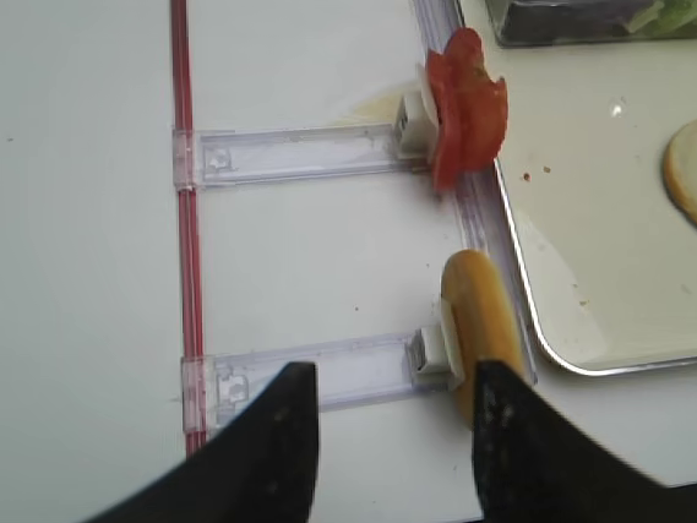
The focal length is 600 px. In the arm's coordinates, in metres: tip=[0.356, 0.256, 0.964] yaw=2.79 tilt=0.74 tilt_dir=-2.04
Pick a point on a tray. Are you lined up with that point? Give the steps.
Tray: at (630, 290)
Going straight down, the gripper lands at: (349, 460)
Error right in the image ≈ 0.167 m
Error up in the image ≈ 0.096 m
Image right, in the arm's axes = (cos(yaw), sin(yaw)) = (cos(2.79), sin(2.79)) = (-0.939, 0.344)
Image up, in the arm's axes = (-sin(yaw), cos(yaw)) = (-0.344, -0.939)
Move = error right × image right + error up × image up = 0.167 × (-0.939, 0.344) + 0.096 × (-0.344, -0.939) = (-0.190, -0.033) m
Goal = tip + move = (0.356, 0.256) + (-0.190, -0.033) = (0.166, 0.223) m
Length of the move = √((-0.190)² + (-0.033)²) = 0.193 m
Lined up (within 0.02 m)? 0.193 ≥ 0.02, so no
